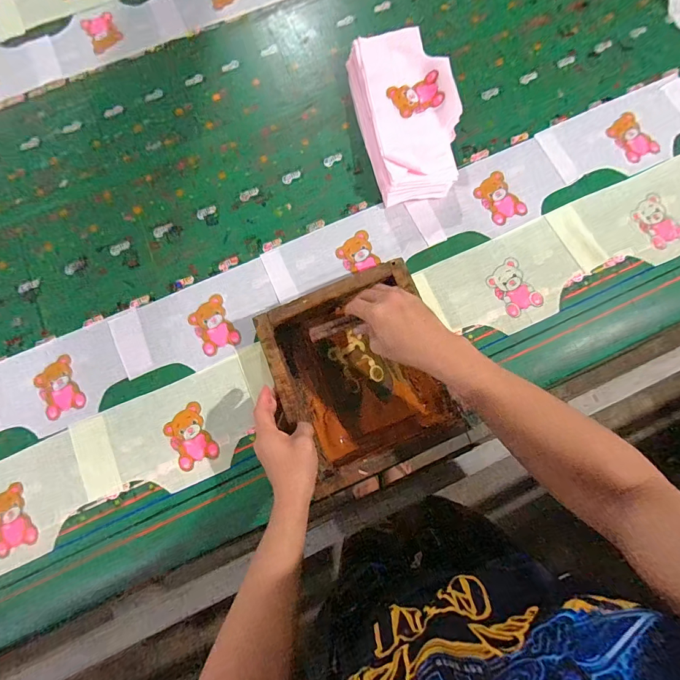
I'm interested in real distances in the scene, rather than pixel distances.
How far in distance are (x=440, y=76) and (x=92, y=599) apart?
3.044 feet

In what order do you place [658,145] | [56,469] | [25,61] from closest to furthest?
[56,469] < [658,145] < [25,61]

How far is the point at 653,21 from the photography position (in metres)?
0.67

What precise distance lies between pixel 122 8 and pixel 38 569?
37.72 inches

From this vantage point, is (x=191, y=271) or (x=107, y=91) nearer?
(x=191, y=271)

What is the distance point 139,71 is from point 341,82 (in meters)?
0.37

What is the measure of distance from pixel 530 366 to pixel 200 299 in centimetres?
52.1

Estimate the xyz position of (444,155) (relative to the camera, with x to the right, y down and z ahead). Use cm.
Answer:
(16.4, -28.9, 58.5)

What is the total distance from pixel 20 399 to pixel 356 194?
60.8 centimetres

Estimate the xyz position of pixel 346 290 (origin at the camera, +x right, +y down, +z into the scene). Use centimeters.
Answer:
(0.9, -7.3, 55.1)

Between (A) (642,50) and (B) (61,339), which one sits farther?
(A) (642,50)

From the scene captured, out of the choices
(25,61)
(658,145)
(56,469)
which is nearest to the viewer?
(56,469)

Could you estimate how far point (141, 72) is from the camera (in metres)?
0.67

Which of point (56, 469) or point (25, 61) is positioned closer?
point (56, 469)

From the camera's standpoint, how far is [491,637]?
13.45 inches

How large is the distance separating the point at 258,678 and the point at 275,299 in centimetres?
44.8

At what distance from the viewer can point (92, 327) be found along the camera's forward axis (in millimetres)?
579

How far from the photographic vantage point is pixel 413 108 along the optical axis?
0.60 meters

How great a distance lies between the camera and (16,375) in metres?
0.57

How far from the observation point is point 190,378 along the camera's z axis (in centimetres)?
56.6

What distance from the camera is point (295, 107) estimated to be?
0.66 m

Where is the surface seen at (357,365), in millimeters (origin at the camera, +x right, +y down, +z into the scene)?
(26, 38, 564)

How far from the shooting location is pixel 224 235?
0.61 meters
